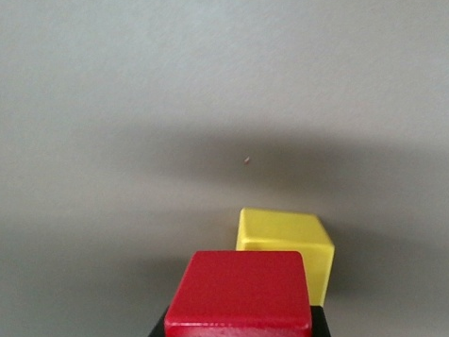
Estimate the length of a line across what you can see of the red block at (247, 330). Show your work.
Real size ~ 4.8 cm
Edges: (165, 330), (310, 330)
Size in pixels = 310 - 165 = 145 px
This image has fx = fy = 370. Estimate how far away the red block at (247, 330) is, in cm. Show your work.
Distance from the camera = focal length * real size / size in pixels = 370 * 4.8 / 145 = 12.2 cm
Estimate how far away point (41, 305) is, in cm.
23.7
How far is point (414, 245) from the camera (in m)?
0.245
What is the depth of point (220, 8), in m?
0.195
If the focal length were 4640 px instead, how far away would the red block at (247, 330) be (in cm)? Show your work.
Distance from the camera = focal length * real size / size in pixels = 4640 * 4.8 / 145 = 153.6 cm
